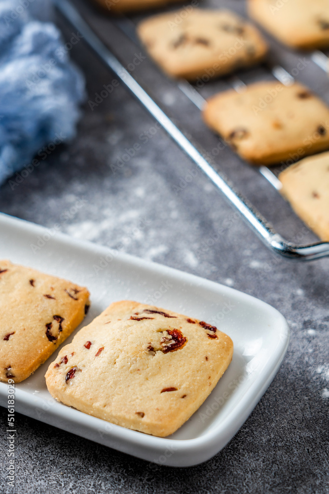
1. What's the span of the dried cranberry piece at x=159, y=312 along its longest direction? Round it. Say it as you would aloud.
One centimetre.
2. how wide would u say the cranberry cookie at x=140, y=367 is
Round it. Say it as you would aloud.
Four centimetres.
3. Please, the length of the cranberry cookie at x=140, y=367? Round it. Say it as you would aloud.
Six centimetres.
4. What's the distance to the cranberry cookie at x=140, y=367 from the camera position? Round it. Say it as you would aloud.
Twenty-three centimetres.
